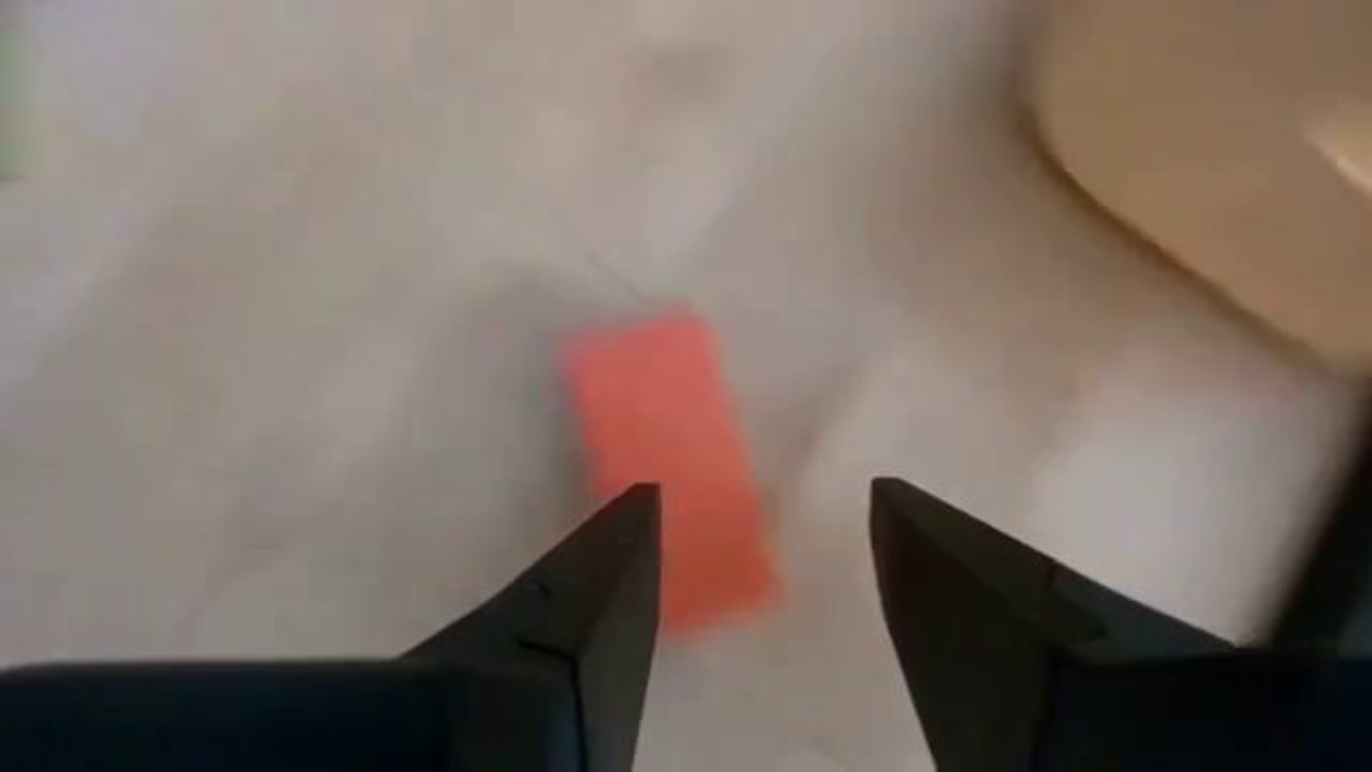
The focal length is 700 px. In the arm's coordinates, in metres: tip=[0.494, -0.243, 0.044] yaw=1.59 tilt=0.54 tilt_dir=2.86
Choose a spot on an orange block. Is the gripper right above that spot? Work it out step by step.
Orange block: pixel (659, 429)
Where the gripper would land: (720, 504)
Offset right in the picture ≈ -0.013 m
Offset up in the picture ≈ 0.014 m
Picture right, in the arm's axes = (cos(yaw), sin(yaw)) = (cos(1.59), sin(1.59)) = (-0.019, 1.000)
Picture up, in the arm's axes = (-sin(yaw), cos(yaw)) = (-1.000, -0.019)
Move = offset right × picture right + offset up × picture up = -0.013 × (-0.019, 1.000) + 0.014 × (-1.000, -0.019) = (-0.014, -0.013) m
Target = tip + move = (0.494, -0.243) + (-0.014, -0.013) = (0.480, -0.256) m
Length of the move = √((-0.014)² + (-0.013)²) = 0.019 m
Lined up (within 0.02 m)? 0.019 < 0.02, so yes
